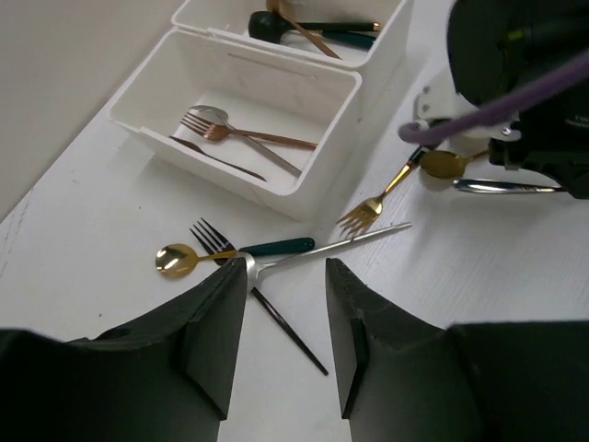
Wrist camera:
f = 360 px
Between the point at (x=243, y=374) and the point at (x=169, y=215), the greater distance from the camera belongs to the point at (x=169, y=215).
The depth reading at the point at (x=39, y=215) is 20.1 in.
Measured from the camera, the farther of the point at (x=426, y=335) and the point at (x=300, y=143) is the point at (x=300, y=143).
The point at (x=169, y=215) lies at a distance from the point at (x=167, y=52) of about 7.9 in.
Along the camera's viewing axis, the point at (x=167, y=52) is 17.4 in out.
